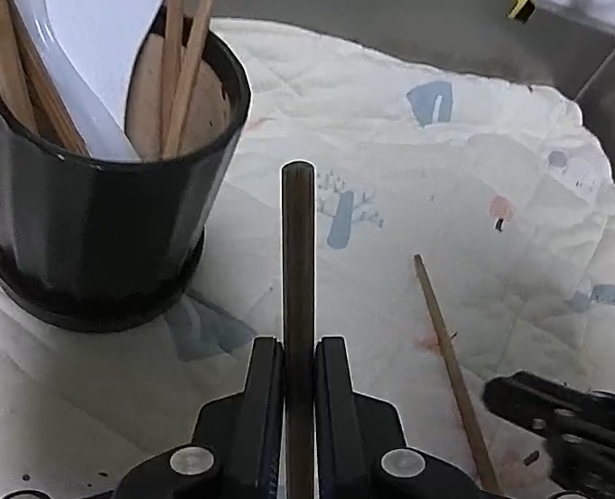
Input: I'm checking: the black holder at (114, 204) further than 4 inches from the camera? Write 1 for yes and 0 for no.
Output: 1
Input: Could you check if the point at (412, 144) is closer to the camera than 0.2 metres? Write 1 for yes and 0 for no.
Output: 0
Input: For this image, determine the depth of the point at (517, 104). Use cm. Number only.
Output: 47.0
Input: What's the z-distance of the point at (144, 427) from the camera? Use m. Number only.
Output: 0.229
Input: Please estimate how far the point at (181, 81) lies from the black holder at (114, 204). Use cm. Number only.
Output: 7.2
